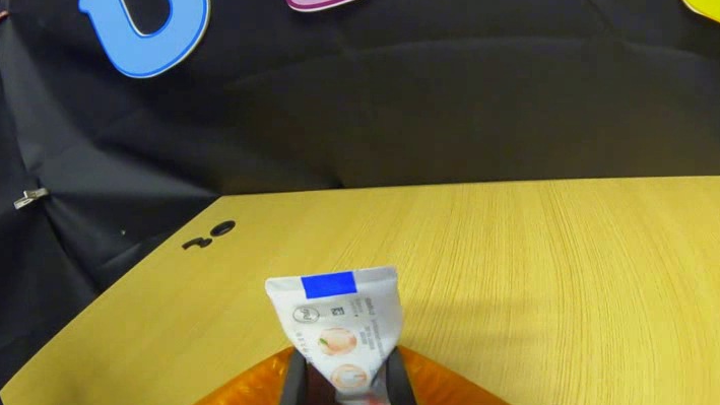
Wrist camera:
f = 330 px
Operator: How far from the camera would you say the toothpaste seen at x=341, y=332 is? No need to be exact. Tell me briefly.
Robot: Approximately 13 centimetres.
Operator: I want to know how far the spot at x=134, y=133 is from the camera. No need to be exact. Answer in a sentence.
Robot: I'd say 55 centimetres.
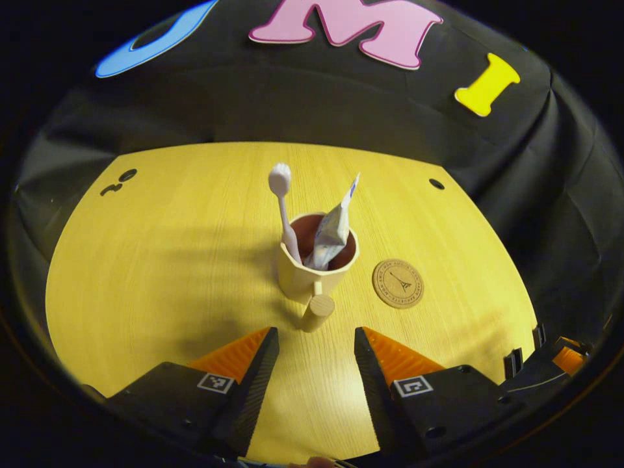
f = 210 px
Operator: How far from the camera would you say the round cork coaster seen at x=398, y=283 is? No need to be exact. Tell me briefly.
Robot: Approximately 29 centimetres.
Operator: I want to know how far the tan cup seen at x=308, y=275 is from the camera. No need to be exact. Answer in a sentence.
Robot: I'd say 19 centimetres.
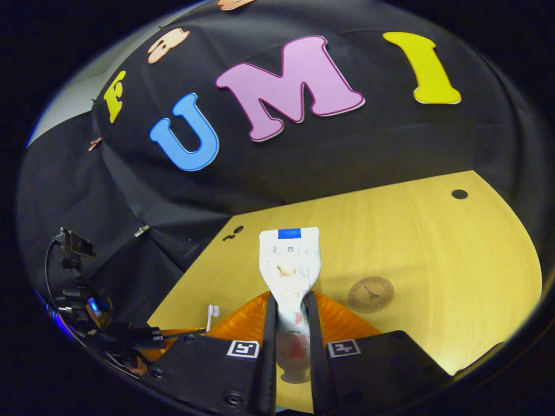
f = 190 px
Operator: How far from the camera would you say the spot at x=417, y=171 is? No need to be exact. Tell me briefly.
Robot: Approximately 48 centimetres.
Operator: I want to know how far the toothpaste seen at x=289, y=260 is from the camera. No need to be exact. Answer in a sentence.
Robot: I'd say 13 centimetres.
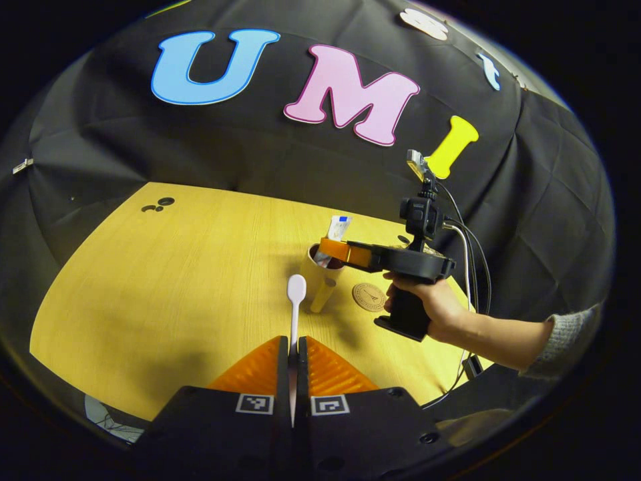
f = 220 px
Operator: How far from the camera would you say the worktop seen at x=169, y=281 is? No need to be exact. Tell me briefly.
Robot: Approximately 32 centimetres.
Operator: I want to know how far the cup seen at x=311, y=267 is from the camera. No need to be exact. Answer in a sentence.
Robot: I'd say 36 centimetres.
